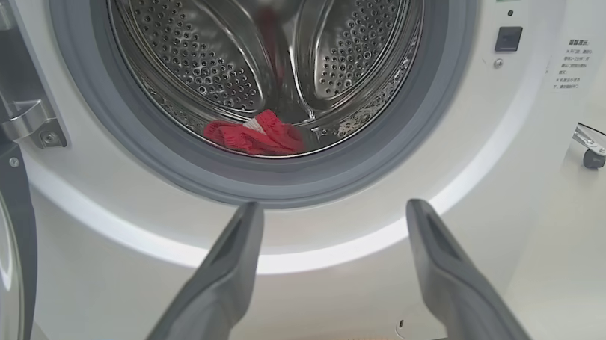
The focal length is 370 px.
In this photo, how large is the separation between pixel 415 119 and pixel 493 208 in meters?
0.135

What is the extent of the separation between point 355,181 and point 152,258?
196 millimetres

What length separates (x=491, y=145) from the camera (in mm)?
327

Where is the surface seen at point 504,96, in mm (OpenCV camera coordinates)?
(177, -65, 304)

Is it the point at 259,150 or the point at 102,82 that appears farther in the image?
the point at 259,150

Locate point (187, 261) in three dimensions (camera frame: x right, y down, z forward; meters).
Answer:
(-0.107, 0.085, 0.354)

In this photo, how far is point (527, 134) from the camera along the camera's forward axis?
0.311 meters

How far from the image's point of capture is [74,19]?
240 millimetres

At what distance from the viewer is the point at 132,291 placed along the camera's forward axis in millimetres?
364

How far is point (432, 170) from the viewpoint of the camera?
0.344 m

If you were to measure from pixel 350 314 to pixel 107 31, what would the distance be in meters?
0.371

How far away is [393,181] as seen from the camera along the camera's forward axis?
347 mm

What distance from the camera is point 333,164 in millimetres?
352

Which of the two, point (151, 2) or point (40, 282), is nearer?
point (40, 282)

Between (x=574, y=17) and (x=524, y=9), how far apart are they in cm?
3.7

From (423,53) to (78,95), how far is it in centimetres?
27.2

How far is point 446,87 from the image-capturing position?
293 millimetres

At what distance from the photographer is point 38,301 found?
358 millimetres

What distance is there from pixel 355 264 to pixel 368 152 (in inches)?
4.74

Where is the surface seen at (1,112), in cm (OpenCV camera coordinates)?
(-19.0, -3.6, 23.4)
